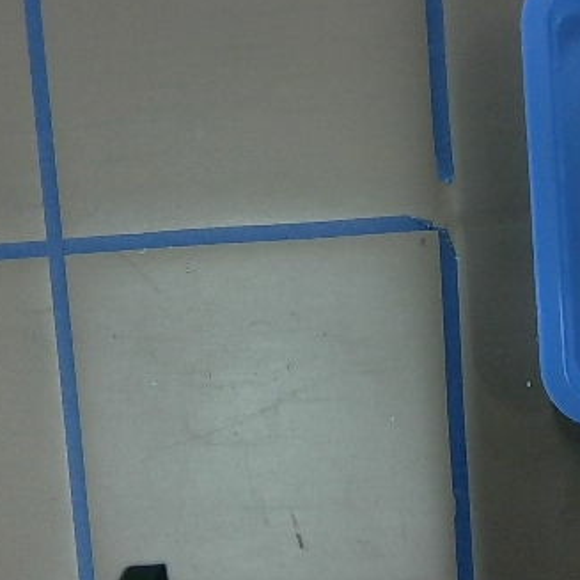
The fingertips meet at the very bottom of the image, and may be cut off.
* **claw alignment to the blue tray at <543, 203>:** Right: 9.0 cm; up: 6.6 cm.
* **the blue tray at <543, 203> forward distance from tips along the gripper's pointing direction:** 30.9 cm.
